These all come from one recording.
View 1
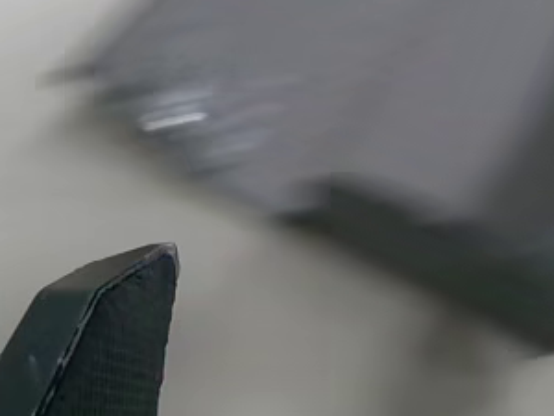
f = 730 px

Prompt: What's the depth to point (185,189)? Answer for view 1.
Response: 0.169 m

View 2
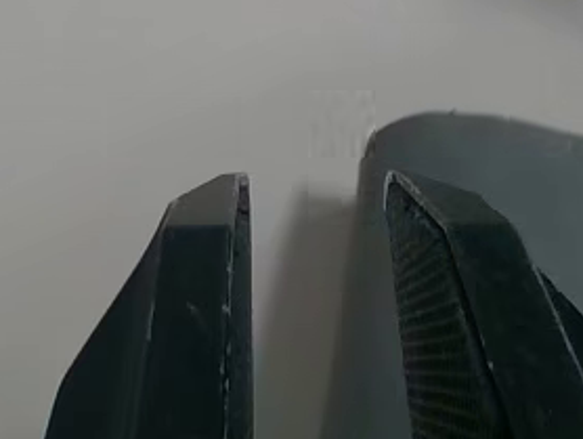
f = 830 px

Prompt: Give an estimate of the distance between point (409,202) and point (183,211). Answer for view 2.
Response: 0.024 m

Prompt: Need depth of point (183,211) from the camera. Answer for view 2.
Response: 0.087 m

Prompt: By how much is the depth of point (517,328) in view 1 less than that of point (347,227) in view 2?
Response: 0.058 m

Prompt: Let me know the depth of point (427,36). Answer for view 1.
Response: 0.183 m

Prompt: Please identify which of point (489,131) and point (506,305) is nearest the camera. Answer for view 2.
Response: Point (506,305)

